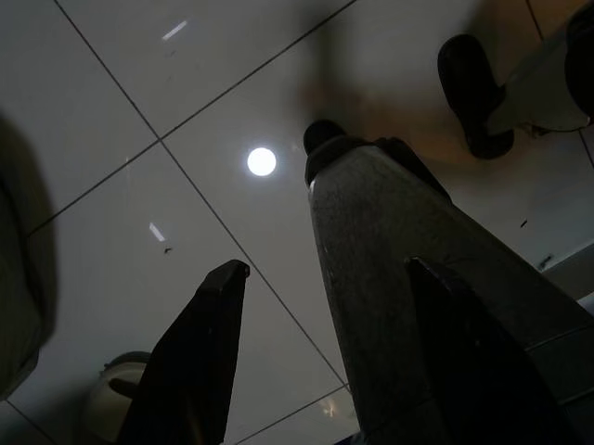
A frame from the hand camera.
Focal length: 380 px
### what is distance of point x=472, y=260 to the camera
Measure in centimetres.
12.2 centimetres.

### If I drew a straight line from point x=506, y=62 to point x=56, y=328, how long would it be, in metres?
0.892 metres.

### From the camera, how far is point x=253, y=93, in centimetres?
57.7 centimetres.

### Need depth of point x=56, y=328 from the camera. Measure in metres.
0.700 metres.

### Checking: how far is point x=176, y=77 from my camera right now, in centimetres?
57.1 centimetres.

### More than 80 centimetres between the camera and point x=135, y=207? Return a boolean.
False

